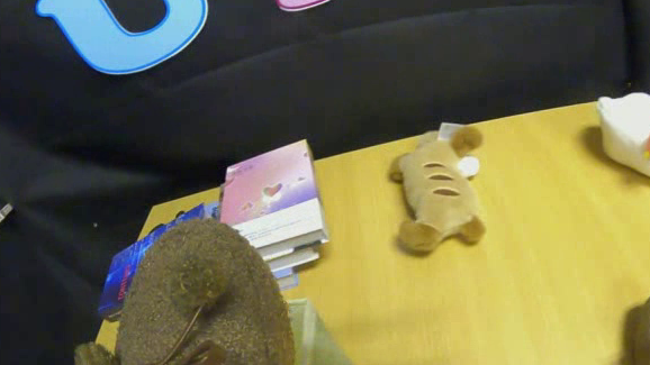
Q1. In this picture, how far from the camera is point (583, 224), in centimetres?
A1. About 44.5 cm

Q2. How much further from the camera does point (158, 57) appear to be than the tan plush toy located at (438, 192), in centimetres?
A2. About 14.0 cm

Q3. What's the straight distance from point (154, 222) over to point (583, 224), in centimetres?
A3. About 87.9 cm

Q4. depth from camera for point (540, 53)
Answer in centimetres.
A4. About 69.8 cm

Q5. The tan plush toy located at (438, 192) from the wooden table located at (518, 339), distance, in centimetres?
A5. About 25.0 cm

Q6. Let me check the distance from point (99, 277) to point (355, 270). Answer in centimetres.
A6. About 87.3 cm

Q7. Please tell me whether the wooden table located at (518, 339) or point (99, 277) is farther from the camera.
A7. Point (99, 277)

